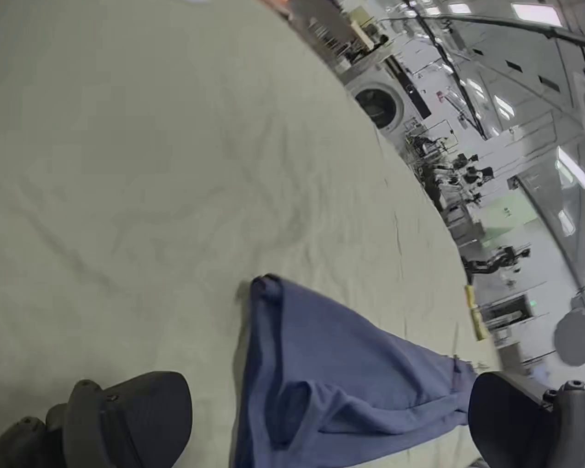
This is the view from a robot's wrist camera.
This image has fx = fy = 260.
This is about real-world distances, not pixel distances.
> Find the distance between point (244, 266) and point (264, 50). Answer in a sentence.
The real-world distance between point (244, 266) and point (264, 50) is approximately 44.8 cm.
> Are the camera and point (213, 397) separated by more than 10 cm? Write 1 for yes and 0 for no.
1
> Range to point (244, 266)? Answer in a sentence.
The distance from the camera to point (244, 266) is 20.5 cm.
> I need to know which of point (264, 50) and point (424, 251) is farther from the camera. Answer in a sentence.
Between point (264, 50) and point (424, 251), the more distant from the lens is point (424, 251).
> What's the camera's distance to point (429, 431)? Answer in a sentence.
In camera coordinates, point (429, 431) has a depth of 29.4 cm.
